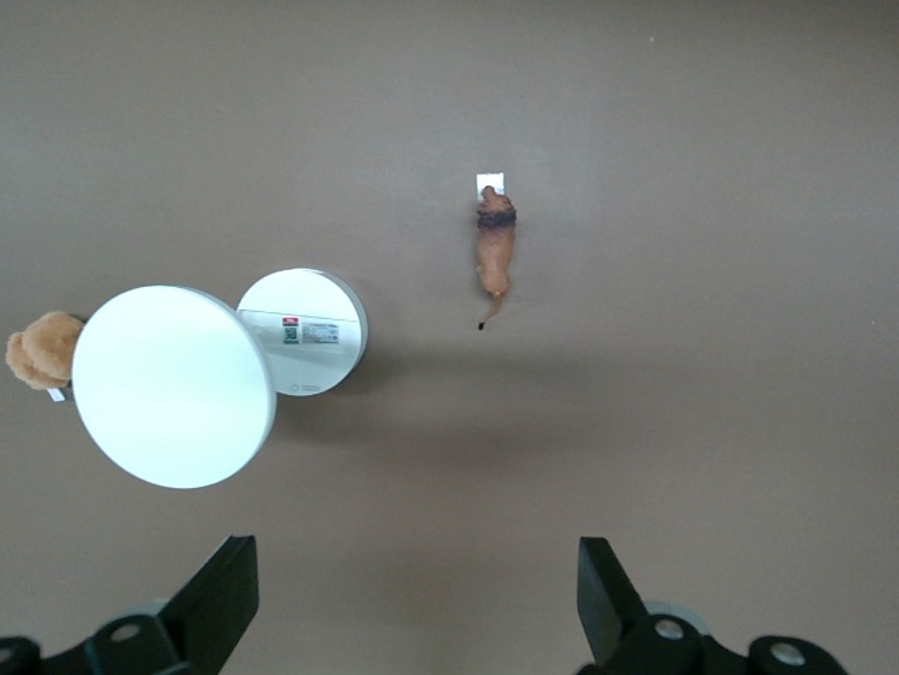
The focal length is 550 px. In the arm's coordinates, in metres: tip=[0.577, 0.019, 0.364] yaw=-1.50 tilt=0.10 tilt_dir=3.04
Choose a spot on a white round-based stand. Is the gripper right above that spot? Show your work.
White round-based stand: at (304, 315)
Where the gripper would land: (450, 334)
Error right in the picture ≈ -0.134 m
Error up in the picture ≈ 0.026 m
Picture right, in the arm's axes = (cos(yaw), sin(yaw)) = (cos(-1.50), sin(-1.50)) = (0.071, -0.997)
Picture up, in the arm's axes = (-sin(yaw), cos(yaw)) = (0.997, 0.071)
Move = error right · picture right + error up · picture up = -0.134 · (0.071, -0.997) + 0.026 · (0.997, 0.071) = (0.016, 0.135) m
Goal = tip + move = (0.577, 0.019) + (0.016, 0.135) = (0.593, 0.154) m
Length of the move = √(0.016² + 0.135²) = 0.136 m
Lined up (within 0.02 m)? 0.136 ≥ 0.02, so no
